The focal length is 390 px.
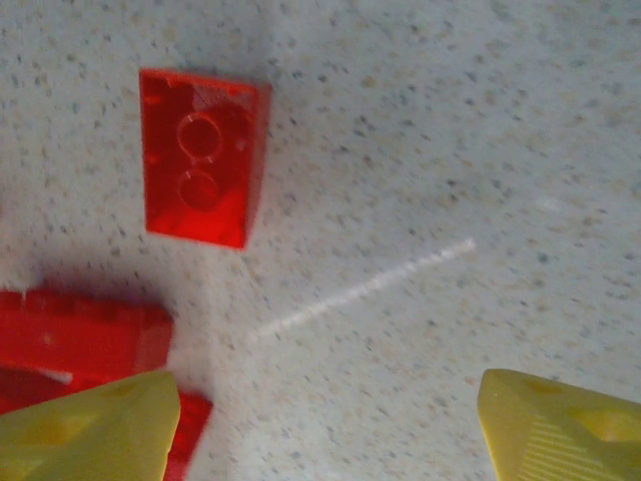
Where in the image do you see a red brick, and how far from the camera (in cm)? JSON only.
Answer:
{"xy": [202, 154], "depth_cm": 11.1}

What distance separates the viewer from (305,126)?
12.6cm

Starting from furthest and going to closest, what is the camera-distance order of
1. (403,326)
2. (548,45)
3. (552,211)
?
(403,326)
(552,211)
(548,45)

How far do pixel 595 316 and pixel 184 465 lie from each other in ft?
0.56

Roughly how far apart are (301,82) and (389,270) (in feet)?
0.23

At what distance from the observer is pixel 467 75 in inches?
4.52

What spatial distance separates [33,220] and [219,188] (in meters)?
0.09

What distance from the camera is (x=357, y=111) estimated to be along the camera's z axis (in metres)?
0.12

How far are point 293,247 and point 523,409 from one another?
0.09 metres

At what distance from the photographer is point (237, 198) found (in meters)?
0.12

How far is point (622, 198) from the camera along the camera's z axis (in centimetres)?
12.6

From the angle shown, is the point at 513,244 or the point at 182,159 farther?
the point at 513,244

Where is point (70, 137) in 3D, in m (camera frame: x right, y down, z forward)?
(-0.087, -0.037, 0.135)

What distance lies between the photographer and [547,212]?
130mm

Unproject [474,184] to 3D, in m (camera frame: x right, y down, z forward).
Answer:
(0.050, -0.020, 0.129)

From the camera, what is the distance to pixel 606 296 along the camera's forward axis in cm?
14.1

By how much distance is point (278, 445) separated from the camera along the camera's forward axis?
19.4 cm

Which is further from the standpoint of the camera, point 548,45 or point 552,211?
point 552,211
